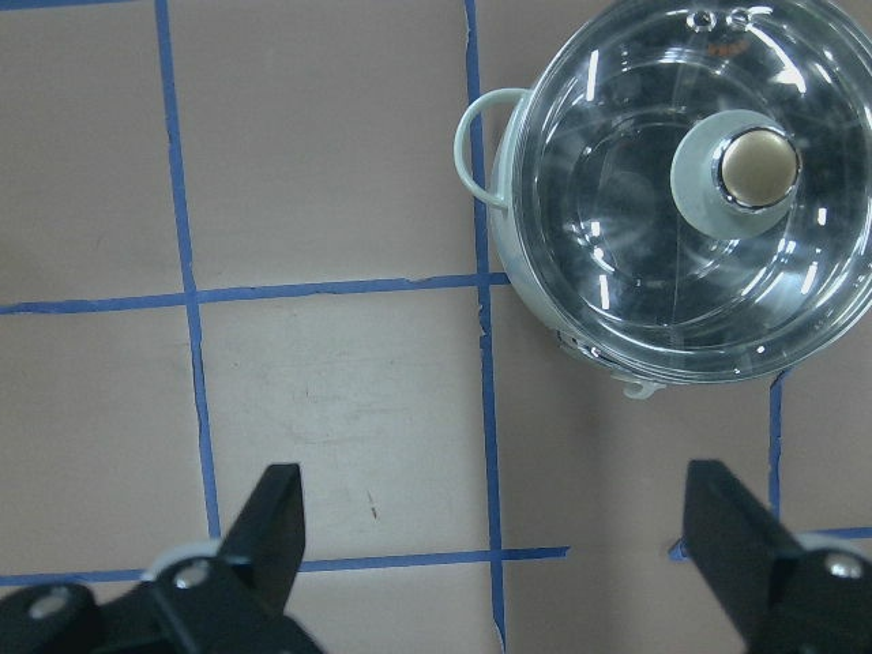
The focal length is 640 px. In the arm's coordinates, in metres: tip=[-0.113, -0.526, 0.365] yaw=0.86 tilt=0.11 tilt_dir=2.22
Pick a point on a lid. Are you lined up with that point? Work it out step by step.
Lid: at (691, 194)
Going straight down, the gripper lands at: (461, 329)
Offset right in the image ≈ 0.121 m
Offset up in the image ≈ 0.090 m
Image right, in the arm's axes = (cos(yaw), sin(yaw)) = (cos(0.86), sin(0.86)) = (0.652, 0.758)
Image up, in the arm's axes = (-sin(yaw), cos(yaw)) = (-0.758, 0.652)
Move = offset right × image right + offset up × image up = 0.121 × (0.652, 0.758) + 0.090 × (-0.758, 0.652) = (0.011, 0.150) m
New position = tip + move = (-0.113, -0.526) + (0.011, 0.150) = (-0.102, -0.376) m
Length of the move = √(0.011² + 0.150²) = 0.150 m
Lined up (within 0.02 m)? 0.150 ≥ 0.02, so no
